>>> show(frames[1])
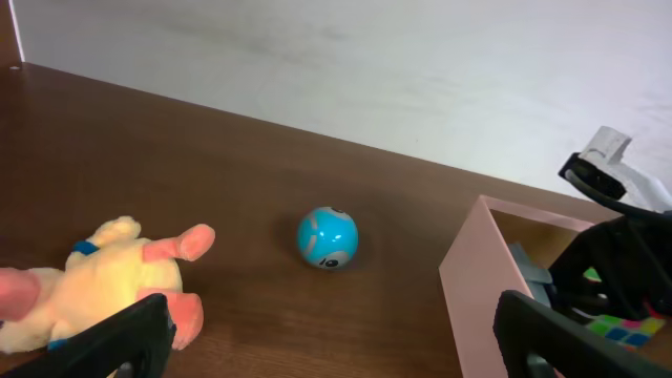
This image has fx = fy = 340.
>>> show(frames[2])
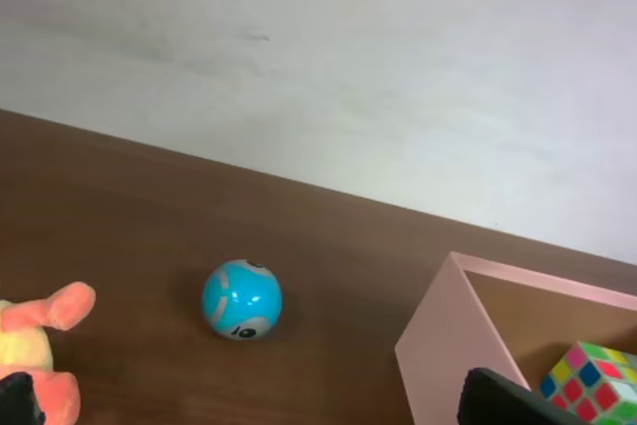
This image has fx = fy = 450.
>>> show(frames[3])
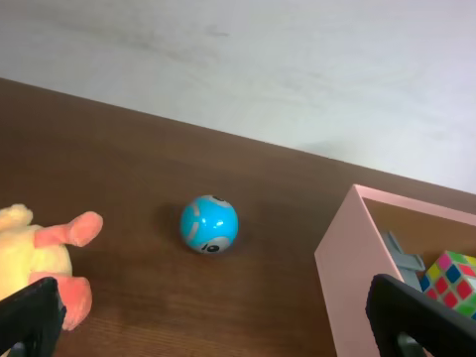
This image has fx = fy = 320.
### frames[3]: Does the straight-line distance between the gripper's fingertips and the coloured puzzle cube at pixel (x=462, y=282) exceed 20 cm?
Yep.

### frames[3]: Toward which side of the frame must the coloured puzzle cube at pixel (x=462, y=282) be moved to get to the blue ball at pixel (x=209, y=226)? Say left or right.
left

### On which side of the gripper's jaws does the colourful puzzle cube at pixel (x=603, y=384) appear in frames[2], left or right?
right

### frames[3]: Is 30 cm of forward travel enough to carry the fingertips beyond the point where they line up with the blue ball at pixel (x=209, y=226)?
Yep.

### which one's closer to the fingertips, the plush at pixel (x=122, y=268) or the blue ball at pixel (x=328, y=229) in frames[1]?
plush

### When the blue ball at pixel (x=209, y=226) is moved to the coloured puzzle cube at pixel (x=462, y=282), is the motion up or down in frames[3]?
down

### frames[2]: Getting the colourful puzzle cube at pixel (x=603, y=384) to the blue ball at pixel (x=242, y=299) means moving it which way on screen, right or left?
left

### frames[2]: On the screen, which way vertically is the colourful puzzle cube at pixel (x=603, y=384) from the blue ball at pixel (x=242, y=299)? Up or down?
down

